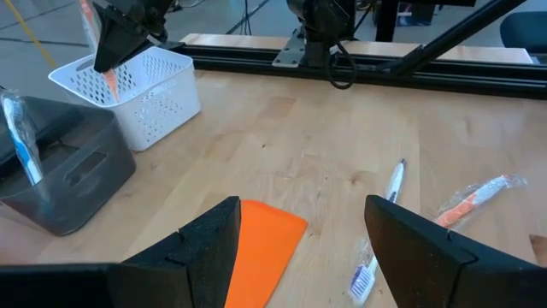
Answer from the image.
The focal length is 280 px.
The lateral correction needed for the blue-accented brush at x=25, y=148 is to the left.
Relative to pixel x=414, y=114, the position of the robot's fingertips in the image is lower.
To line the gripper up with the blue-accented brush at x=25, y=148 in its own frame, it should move 32 cm left and 5 cm down.
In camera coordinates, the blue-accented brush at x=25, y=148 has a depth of 34 cm.
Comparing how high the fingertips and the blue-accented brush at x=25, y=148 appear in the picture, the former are lower.
